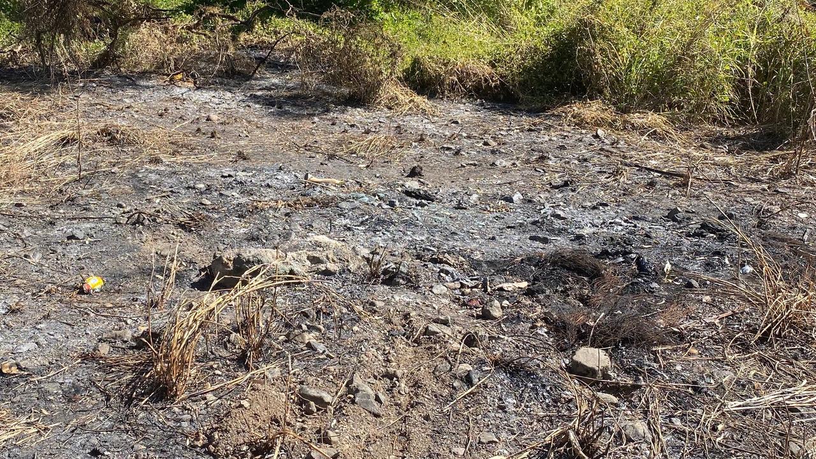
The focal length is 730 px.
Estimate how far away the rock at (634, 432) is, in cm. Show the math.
Endpoints: (622, 431), (649, 431)
Real size ≈ 9.0 cm
Apparent size = 649 - 622 = 27 px
Depth = focal length * real size / apparent size = 730 * 9.0 / 27 = 243.3 cm
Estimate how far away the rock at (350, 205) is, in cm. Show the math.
Endpoints: (337, 205), (360, 205)
Real size ≈ 13.0 cm
Apparent size = 360 - 337 = 23 px
Depth = focal length * real size / apparent size = 730 * 13.0 / 23 = 412.6 cm
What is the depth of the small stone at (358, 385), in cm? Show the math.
Endpoints: (347, 391), (373, 391)
Real size ≈ 8.9 cm
Apparent size = 373 - 347 = 26 px
Depth = focal length * real size / apparent size = 730 * 8.9 / 26 = 249.9 cm
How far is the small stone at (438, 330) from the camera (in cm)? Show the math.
Endpoints: (424, 330), (451, 330)
Real size ≈ 10.5 cm
Apparent size = 451 - 424 = 27 px
Depth = focal length * real size / apparent size = 730 * 10.5 / 27 = 283.9 cm
